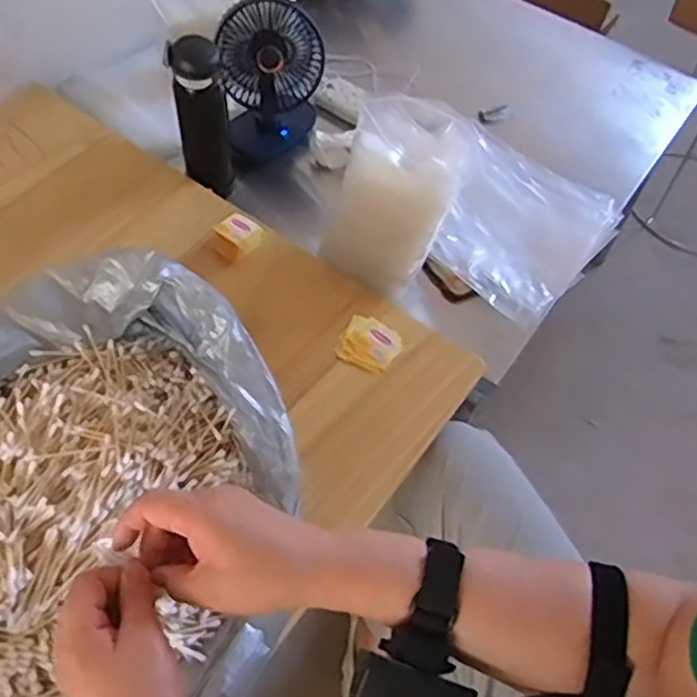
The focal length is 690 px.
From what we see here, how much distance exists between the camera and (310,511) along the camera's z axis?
713mm

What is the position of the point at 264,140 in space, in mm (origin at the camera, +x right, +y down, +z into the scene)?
(-129, -320, 1068)

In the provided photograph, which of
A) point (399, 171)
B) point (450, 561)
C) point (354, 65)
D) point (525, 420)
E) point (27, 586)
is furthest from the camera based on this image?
point (525, 420)

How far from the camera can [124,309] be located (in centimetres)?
68.3

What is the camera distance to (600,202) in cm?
103.4

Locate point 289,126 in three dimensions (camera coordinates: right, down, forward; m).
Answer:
(-0.091, -0.343, 1.075)

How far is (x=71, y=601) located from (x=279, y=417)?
24.3cm

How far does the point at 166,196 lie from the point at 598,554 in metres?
0.893

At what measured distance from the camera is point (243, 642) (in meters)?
0.535

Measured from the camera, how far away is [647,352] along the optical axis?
1.494 metres

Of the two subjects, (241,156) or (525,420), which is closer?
(241,156)

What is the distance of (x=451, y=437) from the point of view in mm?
786

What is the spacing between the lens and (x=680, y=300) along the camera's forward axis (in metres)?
1.572

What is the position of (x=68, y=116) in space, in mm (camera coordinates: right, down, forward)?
(-404, -334, 1012)

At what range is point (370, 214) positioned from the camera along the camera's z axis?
81.8 centimetres

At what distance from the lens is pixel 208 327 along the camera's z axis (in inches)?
25.28

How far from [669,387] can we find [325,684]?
2.986ft

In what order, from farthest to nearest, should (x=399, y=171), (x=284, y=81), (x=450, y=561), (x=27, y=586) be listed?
(x=284, y=81)
(x=399, y=171)
(x=27, y=586)
(x=450, y=561)

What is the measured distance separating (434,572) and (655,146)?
1.069 meters

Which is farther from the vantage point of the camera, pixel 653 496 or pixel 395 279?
pixel 653 496

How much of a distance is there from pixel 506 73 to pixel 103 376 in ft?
4.212

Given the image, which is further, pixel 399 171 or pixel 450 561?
pixel 399 171

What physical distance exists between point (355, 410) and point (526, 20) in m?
1.078
